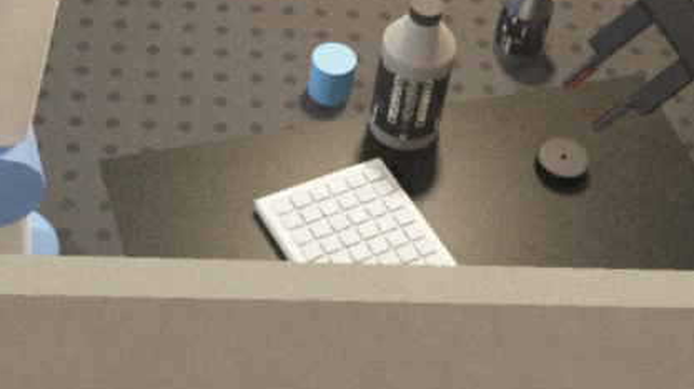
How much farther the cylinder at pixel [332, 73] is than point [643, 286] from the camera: 0.80 m.
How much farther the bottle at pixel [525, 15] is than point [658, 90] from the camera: 0.31 m.
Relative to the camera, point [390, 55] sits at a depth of 1.37 m.
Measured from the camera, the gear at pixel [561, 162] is 1.44 m away.
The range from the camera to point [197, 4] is 1.55 m.
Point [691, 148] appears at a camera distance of 1.49 m.
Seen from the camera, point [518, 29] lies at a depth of 1.50 m.
